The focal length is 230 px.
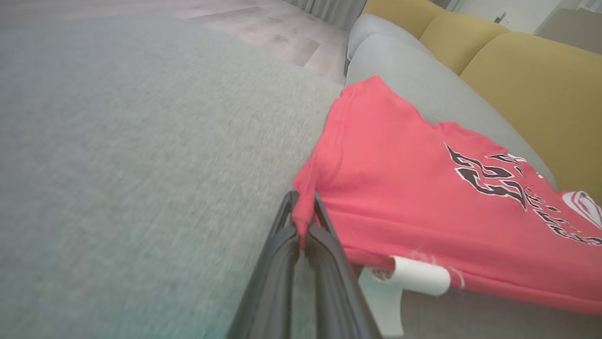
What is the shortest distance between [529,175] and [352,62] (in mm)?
1190

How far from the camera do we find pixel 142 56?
0.194 meters

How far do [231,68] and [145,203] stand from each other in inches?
6.80

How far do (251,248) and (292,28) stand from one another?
7.962 ft

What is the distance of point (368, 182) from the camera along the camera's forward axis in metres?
0.152

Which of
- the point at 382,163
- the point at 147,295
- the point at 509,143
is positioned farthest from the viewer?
the point at 509,143

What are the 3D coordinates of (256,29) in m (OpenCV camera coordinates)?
(-0.322, -1.090, 1.651)

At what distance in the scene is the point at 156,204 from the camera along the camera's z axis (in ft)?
0.357

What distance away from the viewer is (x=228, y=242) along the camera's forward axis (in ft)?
0.356

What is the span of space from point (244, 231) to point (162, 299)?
0.043m

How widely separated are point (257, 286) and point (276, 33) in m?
2.054

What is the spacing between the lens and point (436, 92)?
62.3 centimetres

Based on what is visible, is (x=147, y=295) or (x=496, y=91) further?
(x=496, y=91)

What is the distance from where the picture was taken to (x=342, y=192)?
0.467 ft

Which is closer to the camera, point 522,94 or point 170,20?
point 170,20

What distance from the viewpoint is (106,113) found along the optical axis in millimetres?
135

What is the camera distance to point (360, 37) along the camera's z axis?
1.500m

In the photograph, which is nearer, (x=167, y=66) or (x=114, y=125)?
(x=114, y=125)

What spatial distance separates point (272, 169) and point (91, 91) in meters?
0.129

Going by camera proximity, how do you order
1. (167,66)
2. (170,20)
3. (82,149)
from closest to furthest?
1. (82,149)
2. (167,66)
3. (170,20)

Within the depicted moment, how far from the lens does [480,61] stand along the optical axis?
47.66 inches

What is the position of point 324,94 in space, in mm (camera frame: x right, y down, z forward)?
(27, -97, 263)

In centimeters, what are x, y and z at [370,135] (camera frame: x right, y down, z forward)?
(5.9, -3.7, 19.6)
